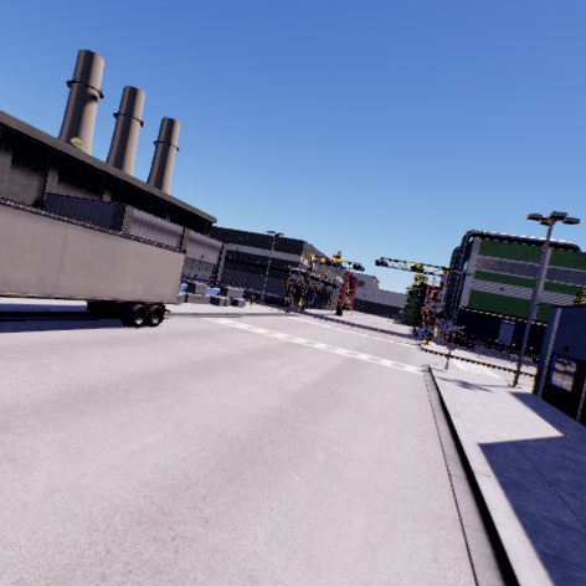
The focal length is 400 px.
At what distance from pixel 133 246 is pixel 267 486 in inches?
501

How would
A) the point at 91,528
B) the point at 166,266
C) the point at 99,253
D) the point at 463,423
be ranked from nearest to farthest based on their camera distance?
the point at 91,528 → the point at 463,423 → the point at 99,253 → the point at 166,266

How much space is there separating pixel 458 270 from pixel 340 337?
29813 millimetres

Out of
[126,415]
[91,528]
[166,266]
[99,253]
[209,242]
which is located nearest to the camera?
[91,528]

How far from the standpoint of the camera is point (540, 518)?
7050 millimetres

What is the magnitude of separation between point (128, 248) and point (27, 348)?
246 inches

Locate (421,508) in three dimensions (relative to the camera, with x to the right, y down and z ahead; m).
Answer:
(2.13, 3.64, 6.92)

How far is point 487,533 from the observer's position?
648cm

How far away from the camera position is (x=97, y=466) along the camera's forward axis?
5.67m

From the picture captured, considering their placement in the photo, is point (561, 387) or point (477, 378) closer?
point (561, 387)

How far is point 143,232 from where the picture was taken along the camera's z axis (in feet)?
98.1

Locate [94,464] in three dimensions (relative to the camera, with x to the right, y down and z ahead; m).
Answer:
(-2.98, 2.58, 5.69)

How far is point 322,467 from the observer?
757 cm

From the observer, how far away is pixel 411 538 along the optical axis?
19.4ft

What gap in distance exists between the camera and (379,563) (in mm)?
5142

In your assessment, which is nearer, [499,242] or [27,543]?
[27,543]

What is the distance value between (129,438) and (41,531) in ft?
8.77

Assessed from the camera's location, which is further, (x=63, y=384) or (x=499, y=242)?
(x=499, y=242)

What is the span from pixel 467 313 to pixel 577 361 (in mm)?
33709

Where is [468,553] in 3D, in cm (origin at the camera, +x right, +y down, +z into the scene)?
(245, 368, 585)

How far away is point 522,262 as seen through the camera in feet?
180

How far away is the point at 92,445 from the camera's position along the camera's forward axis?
6.25 meters

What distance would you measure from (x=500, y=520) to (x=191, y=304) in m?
28.7
